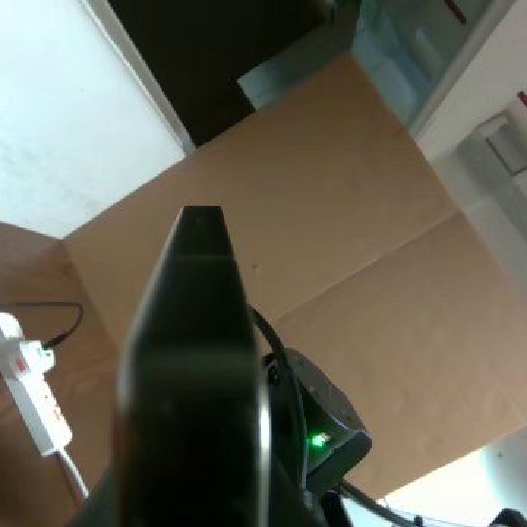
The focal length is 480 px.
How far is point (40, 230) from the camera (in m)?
1.026
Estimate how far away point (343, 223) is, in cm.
100.1
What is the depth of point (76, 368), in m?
0.856
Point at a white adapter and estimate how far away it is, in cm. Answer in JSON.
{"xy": [22, 359], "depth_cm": 63.4}
